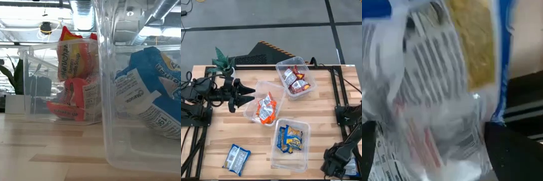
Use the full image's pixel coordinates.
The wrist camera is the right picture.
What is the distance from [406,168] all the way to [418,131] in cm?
2.5

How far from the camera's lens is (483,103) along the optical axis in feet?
0.342

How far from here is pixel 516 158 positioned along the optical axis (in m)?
0.085

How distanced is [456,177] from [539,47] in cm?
9.0

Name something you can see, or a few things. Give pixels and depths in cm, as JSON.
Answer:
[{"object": "packet", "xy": [416, 76], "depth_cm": 9.1}]

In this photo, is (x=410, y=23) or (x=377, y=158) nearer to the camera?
(x=410, y=23)

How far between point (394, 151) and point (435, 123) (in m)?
0.028

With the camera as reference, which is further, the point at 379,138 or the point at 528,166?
the point at 379,138

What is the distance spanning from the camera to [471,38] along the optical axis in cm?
9.0

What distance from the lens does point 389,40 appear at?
0.085 metres

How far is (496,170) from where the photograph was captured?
0.327ft

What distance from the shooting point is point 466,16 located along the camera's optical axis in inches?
3.38

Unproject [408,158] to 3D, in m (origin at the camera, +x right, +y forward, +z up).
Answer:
(-0.023, 0.104, -0.036)

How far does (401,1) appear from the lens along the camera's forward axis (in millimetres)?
81

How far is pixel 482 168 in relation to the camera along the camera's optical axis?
11.5 centimetres

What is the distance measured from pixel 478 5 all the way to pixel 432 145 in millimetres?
68

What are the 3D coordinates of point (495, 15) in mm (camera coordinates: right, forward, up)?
(17, 90, 31)
